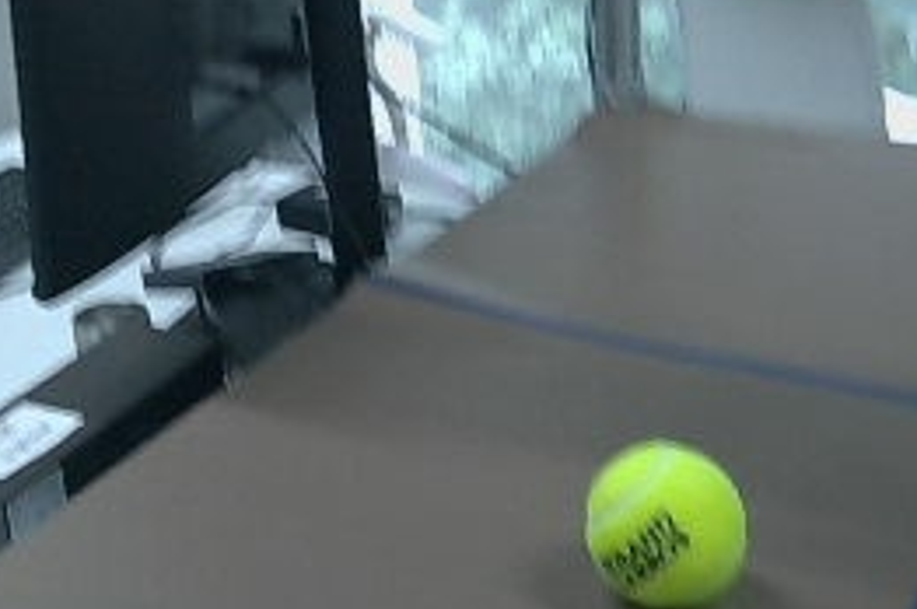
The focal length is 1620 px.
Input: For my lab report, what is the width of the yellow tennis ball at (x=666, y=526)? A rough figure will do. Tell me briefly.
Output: The physical width of the yellow tennis ball at (x=666, y=526) comes out to 7 cm.
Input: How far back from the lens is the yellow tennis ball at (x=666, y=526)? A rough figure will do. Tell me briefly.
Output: The yellow tennis ball at (x=666, y=526) is at a depth of 68 cm.
